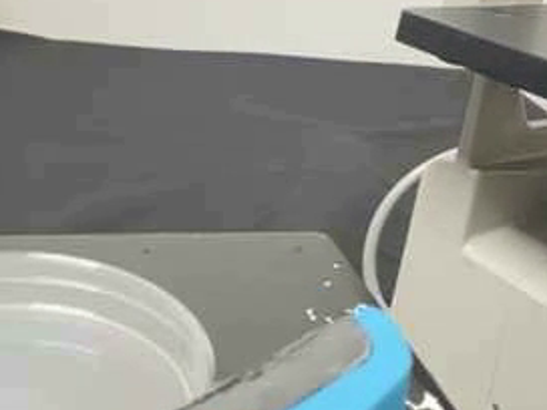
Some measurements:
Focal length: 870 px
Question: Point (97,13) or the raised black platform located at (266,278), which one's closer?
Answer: the raised black platform located at (266,278)

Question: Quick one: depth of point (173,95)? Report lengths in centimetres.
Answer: about 80.0 cm

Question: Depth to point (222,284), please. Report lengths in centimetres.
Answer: about 23.3 cm

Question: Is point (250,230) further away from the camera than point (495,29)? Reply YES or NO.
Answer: YES

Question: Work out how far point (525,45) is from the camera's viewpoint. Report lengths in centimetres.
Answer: about 27.3 cm

